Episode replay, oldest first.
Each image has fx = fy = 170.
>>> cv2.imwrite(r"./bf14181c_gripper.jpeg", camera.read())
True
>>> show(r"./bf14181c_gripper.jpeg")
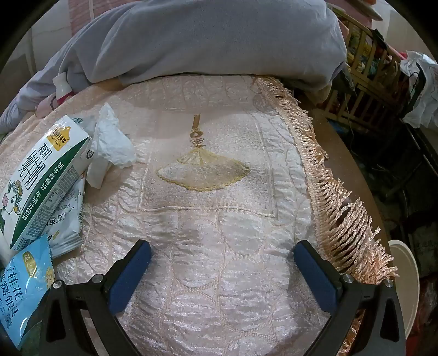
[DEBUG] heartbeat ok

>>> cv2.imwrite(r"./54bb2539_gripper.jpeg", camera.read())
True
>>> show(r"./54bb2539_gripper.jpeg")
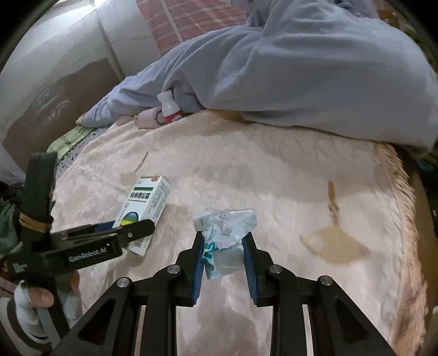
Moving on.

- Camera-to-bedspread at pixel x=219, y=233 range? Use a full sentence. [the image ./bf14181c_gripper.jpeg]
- In camera coordinates, the bedspread at pixel x=219, y=233 has a depth of 96 millimeters.
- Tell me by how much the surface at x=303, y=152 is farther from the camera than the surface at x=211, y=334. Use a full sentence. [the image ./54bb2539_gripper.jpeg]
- Seen from the camera, the surface at x=303, y=152 lies further off than the surface at x=211, y=334 by about 88 millimeters.
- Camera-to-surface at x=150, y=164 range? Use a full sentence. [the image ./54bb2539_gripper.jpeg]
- From where the picture was taken, the surface at x=150, y=164 is about 335 millimeters away.
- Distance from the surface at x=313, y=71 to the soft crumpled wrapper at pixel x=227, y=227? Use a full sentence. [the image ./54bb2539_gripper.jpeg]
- The soft crumpled wrapper at pixel x=227, y=227 and the surface at x=313, y=71 are 168 millimeters apart.
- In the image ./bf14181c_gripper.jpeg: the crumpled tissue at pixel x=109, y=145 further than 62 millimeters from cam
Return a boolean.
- true
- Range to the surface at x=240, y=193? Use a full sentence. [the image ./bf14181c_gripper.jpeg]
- The distance from the camera to the surface at x=240, y=193 is 110 millimeters.
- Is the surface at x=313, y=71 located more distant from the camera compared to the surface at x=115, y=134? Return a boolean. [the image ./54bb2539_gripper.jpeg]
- false
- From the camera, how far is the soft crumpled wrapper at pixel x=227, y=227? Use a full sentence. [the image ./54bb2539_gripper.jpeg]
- The z-distance from the camera to the soft crumpled wrapper at pixel x=227, y=227 is 112 millimeters.
